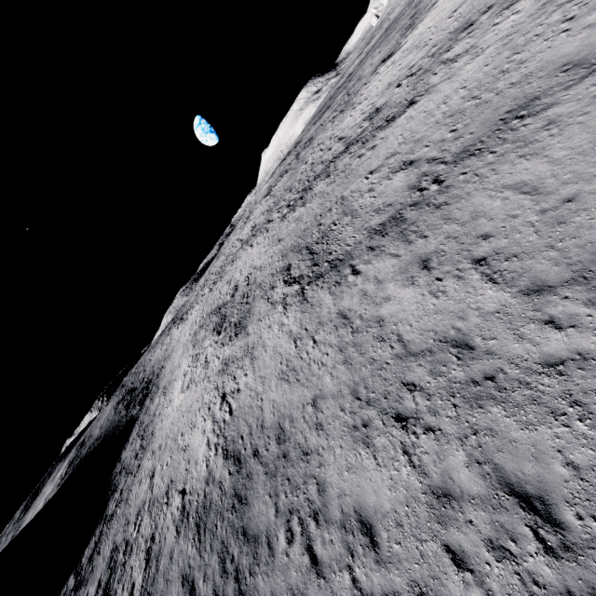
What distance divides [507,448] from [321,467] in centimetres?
592

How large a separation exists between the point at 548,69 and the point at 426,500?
16773 mm

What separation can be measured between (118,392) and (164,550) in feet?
253

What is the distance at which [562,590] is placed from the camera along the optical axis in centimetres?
513

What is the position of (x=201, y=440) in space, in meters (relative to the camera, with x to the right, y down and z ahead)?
(-6.18, 9.10, 19.09)

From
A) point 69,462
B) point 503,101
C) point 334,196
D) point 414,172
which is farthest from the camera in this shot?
point 69,462

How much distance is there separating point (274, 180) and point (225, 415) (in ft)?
201

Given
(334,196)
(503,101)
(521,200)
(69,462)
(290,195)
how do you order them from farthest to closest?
(69,462) → (290,195) → (334,196) → (503,101) → (521,200)

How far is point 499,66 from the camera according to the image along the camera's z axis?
1508 cm

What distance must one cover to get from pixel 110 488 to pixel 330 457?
3370 cm

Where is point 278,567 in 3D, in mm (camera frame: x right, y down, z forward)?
(-609, 8602, 9508)

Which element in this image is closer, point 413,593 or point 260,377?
point 413,593

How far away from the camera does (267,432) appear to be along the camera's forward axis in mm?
13922

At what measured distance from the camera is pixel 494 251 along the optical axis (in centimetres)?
977

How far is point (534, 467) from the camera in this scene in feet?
20.5

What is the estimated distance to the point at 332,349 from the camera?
44.4 feet

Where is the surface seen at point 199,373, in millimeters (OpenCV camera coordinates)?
(-9329, 7207, 28297)

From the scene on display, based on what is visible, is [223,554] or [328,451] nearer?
[328,451]

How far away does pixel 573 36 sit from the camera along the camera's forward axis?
1208 cm

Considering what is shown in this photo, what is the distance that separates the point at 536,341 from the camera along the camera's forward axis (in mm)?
7469

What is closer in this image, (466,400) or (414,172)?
(466,400)

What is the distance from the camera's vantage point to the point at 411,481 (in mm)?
7922

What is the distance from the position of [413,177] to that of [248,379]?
15102 mm
